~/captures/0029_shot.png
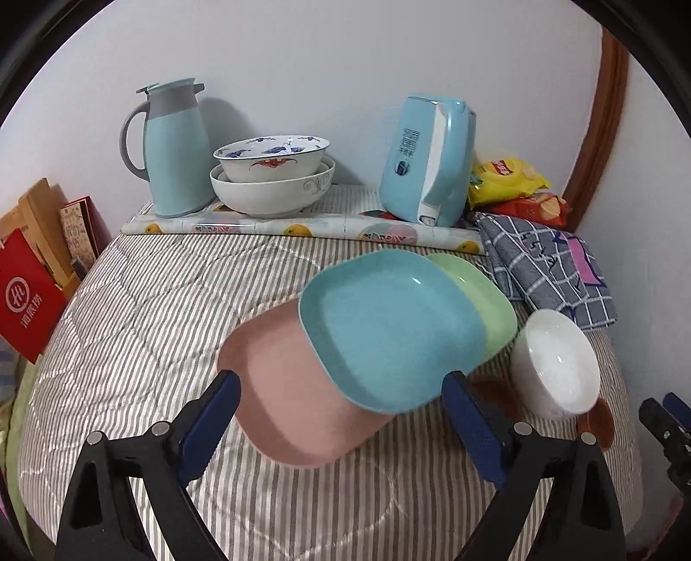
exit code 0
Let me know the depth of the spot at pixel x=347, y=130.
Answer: ~41.4 centimeters
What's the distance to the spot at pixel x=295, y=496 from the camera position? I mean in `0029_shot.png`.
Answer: ~16.1 centimeters
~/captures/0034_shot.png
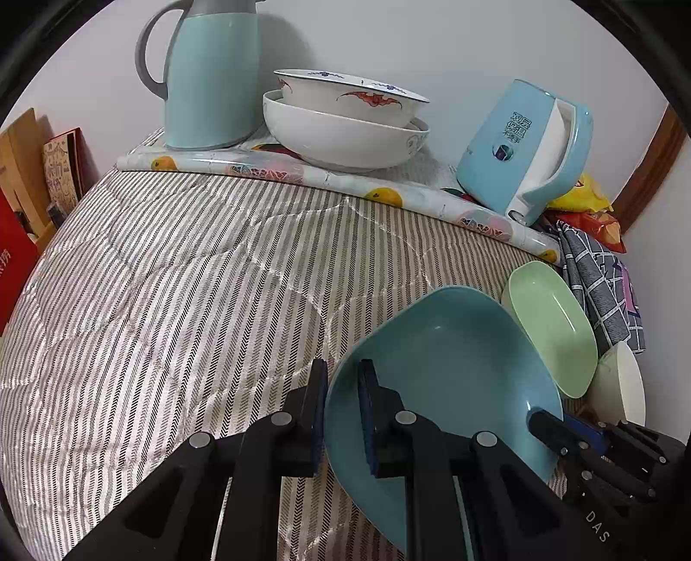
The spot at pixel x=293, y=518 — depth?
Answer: ~10.8 centimeters
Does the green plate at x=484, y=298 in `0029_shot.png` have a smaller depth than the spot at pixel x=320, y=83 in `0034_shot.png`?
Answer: no
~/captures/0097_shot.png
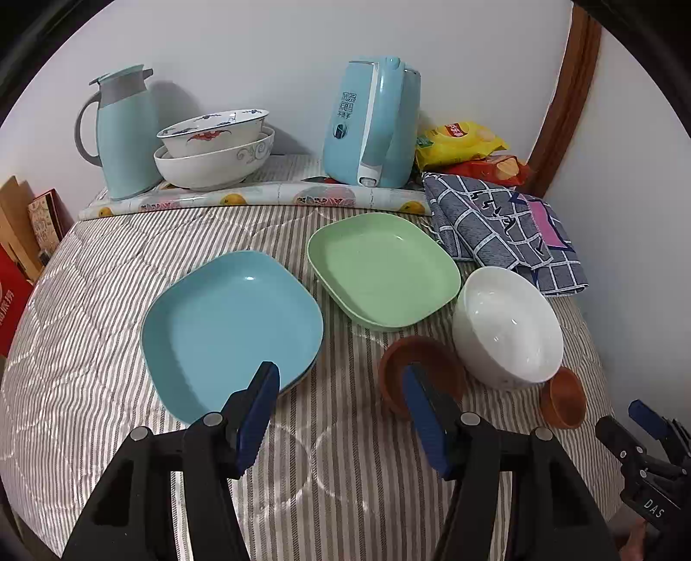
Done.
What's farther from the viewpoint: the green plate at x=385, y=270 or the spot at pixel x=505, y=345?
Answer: the green plate at x=385, y=270
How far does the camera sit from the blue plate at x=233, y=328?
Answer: ~21.5 centimeters
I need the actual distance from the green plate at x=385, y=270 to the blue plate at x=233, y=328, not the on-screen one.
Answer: ~16.9 centimeters
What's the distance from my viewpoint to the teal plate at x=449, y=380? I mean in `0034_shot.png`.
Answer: ~15.1 centimeters
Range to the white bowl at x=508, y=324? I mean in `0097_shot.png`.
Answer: ~23.4 centimeters
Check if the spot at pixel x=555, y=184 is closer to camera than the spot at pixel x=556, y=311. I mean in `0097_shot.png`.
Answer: no
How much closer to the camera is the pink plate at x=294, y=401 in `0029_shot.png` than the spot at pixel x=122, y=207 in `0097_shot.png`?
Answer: 8.3 centimeters
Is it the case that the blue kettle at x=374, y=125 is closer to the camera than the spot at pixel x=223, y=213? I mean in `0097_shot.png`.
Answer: yes
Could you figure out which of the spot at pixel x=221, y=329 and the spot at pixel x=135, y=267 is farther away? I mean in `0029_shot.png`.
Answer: the spot at pixel x=135, y=267
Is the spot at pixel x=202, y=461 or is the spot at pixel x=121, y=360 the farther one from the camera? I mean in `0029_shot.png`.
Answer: the spot at pixel x=121, y=360
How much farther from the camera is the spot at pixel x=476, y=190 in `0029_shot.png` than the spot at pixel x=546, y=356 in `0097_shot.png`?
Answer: 19.6 centimeters
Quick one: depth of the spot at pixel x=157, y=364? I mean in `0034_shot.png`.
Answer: ~13.6 centimeters
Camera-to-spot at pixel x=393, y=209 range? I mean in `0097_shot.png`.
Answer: ~34.5 centimeters
